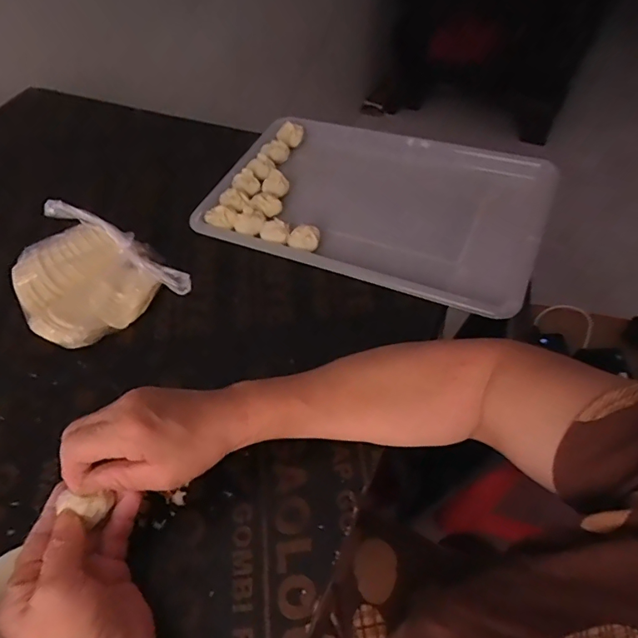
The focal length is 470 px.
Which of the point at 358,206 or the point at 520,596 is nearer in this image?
the point at 520,596

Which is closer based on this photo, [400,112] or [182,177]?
[182,177]

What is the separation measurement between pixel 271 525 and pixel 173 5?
185.4 centimetres

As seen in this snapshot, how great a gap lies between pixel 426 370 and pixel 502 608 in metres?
0.160

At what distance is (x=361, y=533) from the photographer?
580 mm

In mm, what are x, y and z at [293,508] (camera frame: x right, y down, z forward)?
(-20, 147, 365)

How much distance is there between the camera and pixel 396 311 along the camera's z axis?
454 mm

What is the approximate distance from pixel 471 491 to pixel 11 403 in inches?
32.45

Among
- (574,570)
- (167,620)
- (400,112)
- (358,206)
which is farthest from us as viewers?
(400,112)

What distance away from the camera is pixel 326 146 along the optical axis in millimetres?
603

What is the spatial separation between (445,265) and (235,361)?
0.773 ft

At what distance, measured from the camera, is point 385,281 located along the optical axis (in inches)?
18.29

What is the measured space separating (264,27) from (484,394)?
5.382 feet

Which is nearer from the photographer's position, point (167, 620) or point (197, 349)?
point (167, 620)

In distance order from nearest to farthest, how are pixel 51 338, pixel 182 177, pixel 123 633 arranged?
pixel 123 633 < pixel 51 338 < pixel 182 177

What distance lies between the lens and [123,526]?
0.333 metres

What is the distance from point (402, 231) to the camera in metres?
0.520

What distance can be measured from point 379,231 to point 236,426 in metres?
0.281

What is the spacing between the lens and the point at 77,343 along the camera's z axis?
0.446 meters

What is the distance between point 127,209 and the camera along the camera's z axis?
56.6 centimetres

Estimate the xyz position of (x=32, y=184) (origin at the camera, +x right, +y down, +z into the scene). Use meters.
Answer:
(-0.382, -0.179, 0.626)

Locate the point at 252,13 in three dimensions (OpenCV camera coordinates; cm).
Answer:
(-22.3, -102.9, 158.6)

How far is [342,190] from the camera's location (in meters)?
0.542
